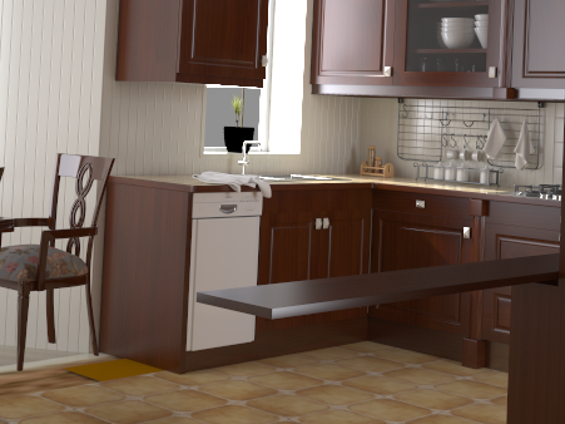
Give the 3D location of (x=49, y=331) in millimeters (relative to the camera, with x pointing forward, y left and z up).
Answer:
(4426, 915, -464)

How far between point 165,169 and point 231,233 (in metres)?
0.65

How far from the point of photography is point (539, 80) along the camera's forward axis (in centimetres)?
514

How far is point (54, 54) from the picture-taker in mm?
5162

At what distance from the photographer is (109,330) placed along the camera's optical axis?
521 cm

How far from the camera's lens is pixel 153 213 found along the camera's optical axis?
497 cm

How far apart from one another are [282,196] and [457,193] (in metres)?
0.83

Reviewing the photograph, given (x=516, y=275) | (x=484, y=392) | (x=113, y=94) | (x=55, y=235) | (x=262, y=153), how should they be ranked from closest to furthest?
(x=516, y=275) → (x=55, y=235) → (x=484, y=392) → (x=113, y=94) → (x=262, y=153)

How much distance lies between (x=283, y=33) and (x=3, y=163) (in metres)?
1.80

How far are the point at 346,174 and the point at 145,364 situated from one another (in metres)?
1.78

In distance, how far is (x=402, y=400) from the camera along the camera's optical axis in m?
4.62

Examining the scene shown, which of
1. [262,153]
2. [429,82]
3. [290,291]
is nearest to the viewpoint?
[290,291]

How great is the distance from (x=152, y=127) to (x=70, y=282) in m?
1.44

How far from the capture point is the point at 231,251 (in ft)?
16.4

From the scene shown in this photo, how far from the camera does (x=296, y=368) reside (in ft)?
16.7

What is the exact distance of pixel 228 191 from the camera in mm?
4927

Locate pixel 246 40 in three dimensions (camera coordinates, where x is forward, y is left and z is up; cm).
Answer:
(514, 17, 80)

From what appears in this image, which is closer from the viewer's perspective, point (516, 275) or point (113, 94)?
point (516, 275)

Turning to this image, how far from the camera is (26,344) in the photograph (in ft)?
17.4

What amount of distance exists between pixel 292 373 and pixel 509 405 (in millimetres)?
2346

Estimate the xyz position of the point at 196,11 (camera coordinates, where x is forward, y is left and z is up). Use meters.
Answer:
(4.90, 0.39, 0.89)

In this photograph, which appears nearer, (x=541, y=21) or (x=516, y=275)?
(x=516, y=275)

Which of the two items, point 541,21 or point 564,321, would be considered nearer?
point 564,321
